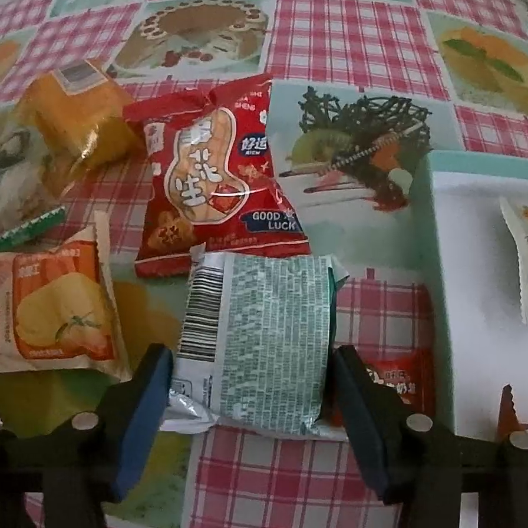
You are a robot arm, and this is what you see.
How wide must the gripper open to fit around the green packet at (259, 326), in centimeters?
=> 5
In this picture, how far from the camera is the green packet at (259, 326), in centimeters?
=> 12
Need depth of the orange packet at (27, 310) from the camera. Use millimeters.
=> 121
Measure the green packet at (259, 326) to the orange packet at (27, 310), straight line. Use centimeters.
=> 9
